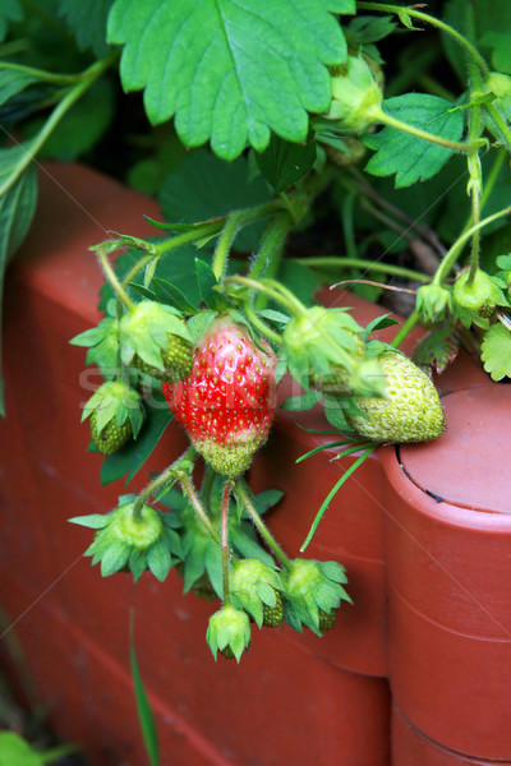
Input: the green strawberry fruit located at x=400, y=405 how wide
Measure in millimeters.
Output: Around 21 mm, I'd say.
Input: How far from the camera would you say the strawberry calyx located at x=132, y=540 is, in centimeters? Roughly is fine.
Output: Somewhere near 30 cm.
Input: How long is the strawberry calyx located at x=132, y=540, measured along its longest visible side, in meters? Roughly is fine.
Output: That's around 0.03 m.
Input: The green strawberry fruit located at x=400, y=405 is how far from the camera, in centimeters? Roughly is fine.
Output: Close to 28 cm.
